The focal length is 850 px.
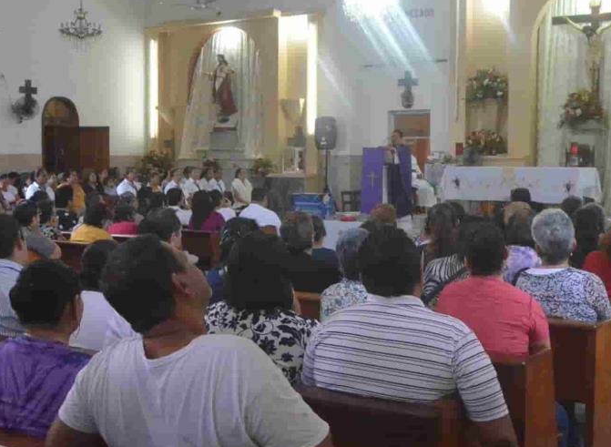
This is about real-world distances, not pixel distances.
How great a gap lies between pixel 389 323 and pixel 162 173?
14453mm

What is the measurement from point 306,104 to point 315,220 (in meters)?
11.3

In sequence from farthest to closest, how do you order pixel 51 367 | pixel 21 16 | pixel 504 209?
1. pixel 21 16
2. pixel 504 209
3. pixel 51 367

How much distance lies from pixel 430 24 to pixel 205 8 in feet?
12.3

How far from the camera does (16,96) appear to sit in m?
14.9

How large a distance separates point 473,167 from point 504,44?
9.55 ft

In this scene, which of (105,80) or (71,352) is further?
(105,80)

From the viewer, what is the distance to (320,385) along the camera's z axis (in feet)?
8.02

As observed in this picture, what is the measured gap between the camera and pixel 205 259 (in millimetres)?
7142

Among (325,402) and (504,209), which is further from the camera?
(504,209)

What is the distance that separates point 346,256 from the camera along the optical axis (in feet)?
11.8

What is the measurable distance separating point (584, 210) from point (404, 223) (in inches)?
211

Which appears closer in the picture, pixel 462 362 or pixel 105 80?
pixel 462 362

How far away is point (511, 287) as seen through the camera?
3.03 m

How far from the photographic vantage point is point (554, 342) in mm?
3477

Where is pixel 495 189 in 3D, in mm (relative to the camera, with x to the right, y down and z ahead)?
(2553, -455, 11439)

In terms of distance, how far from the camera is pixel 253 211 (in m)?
7.11

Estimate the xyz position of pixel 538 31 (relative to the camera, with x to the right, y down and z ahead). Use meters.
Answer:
(3.67, -3.02, 13.35)

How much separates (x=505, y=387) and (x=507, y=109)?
11.3 m

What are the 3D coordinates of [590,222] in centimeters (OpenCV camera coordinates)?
(164, -1, 493)

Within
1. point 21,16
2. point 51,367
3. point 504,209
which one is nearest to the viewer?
point 51,367

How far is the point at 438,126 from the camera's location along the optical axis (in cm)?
1418

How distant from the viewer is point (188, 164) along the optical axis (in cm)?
1726
